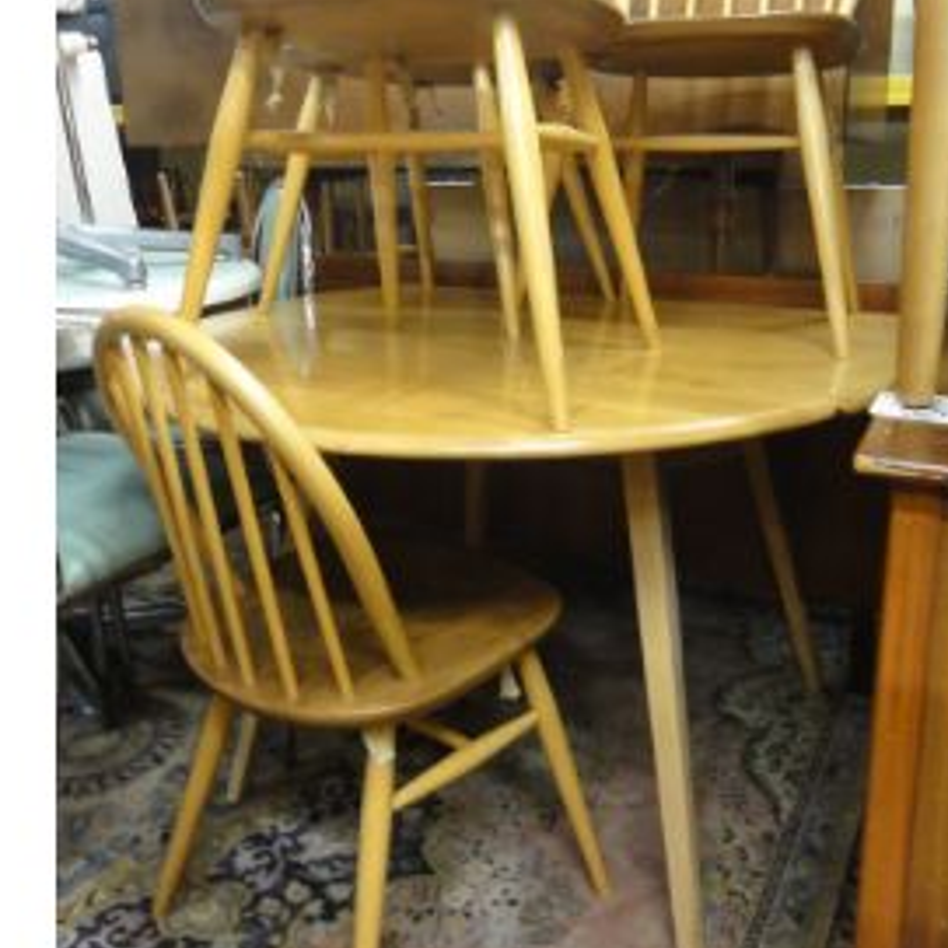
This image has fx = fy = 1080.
Operator: Please tell me the depth of the chair seat at x=418, y=15 as seen from the camera. Roughly is fine.
Robot: 116 cm.
Operator: Please tell me the depth of the round table top at x=505, y=390 as seen from the camera. Roughly is fine.
Robot: 127 cm.
Operator: Please tell me the depth of the table leg at x=669, y=701 as seen from the camera. Roughly is fine.
Robot: 121 cm.
